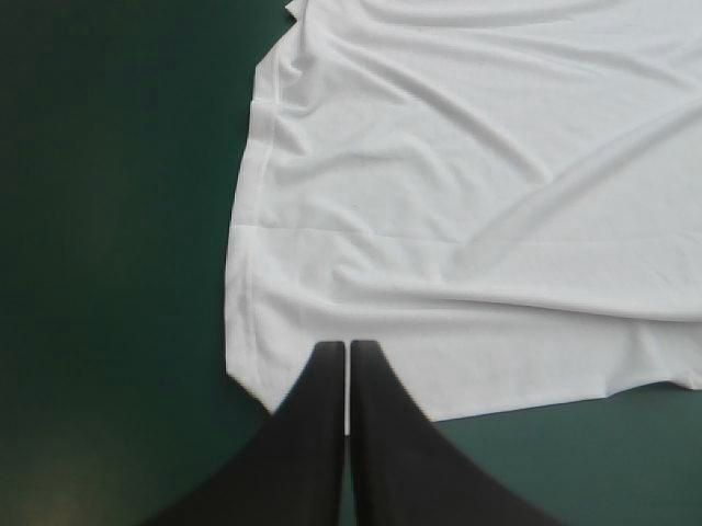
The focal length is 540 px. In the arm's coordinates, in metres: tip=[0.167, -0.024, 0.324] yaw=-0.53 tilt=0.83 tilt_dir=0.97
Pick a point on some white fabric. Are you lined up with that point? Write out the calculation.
White fabric: at (468, 191)
Spot straight below the gripper: (324, 463)
Error right in the picture ≈ 0.116 m
Error up in the picture ≈ 0.199 m
Picture right, in the arm's axes = (cos(yaw), sin(yaw)) = (cos(-0.53), sin(-0.53)) = (0.863, -0.506)
Picture up, in the arm's axes = (-sin(yaw), cos(yaw)) = (0.506, 0.863)
Move = error right · picture right + error up · picture up = 0.116 · (0.863, -0.506) + 0.199 · (0.506, 0.863) = (0.201, 0.113) m
Goal = tip + move = (0.167, -0.024) + (0.201, 0.113) = (0.368, 0.089) m
Length of the move = √(0.201² + 0.113²) = 0.231 m
Lined up (within 0.02 m)? 0.231 ≥ 0.02, so no
